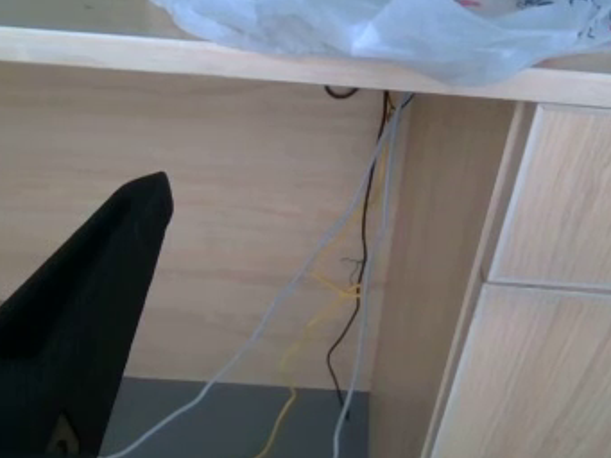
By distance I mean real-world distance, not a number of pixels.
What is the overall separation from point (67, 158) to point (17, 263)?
11.08 inches

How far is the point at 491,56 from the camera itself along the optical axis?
0.206m

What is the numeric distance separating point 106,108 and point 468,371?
0.638 m

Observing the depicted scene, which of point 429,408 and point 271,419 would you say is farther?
point 271,419

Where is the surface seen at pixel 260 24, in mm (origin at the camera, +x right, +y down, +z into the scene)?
(-16, -73, 207)

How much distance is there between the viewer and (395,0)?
20.3cm

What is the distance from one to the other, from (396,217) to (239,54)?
59.8 centimetres

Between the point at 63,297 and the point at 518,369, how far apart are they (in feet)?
1.386

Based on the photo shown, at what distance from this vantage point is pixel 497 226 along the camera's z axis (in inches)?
14.42

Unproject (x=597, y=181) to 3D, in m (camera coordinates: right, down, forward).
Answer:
(0.171, -0.028, 0.330)

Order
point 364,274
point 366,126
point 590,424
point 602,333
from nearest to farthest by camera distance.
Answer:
point 602,333 < point 590,424 < point 366,126 < point 364,274

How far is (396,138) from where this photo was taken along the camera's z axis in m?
0.806

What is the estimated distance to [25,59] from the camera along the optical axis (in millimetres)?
316

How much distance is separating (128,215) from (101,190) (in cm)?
89.2

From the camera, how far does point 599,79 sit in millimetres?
287

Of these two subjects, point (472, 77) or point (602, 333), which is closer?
point (472, 77)

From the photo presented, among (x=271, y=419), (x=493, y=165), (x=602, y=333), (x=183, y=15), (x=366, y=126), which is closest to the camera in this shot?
(x=183, y=15)

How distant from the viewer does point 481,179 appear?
387mm

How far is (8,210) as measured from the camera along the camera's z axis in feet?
3.279

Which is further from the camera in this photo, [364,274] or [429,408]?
[364,274]

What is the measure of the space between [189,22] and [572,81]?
0.646ft

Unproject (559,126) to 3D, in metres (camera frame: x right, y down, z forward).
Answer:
(0.139, -0.056, 0.309)

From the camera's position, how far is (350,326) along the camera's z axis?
1074 mm
